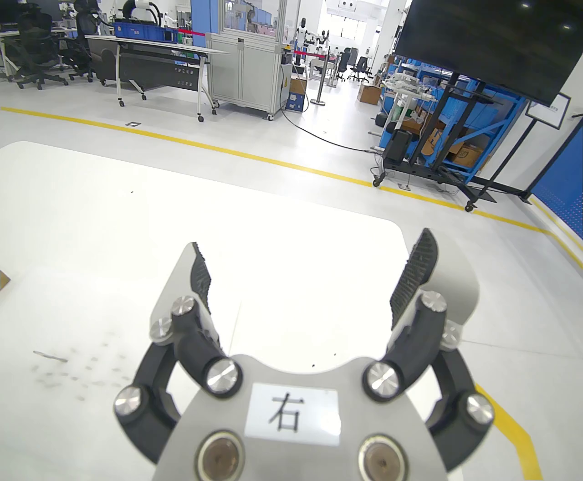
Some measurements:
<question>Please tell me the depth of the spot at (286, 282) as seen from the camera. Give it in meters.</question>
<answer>0.34 m</answer>
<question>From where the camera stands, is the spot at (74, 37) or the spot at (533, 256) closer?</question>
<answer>the spot at (533, 256)</answer>
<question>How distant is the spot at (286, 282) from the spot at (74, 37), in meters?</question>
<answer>5.12 m</answer>
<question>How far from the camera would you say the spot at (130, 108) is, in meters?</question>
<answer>2.52 m</answer>
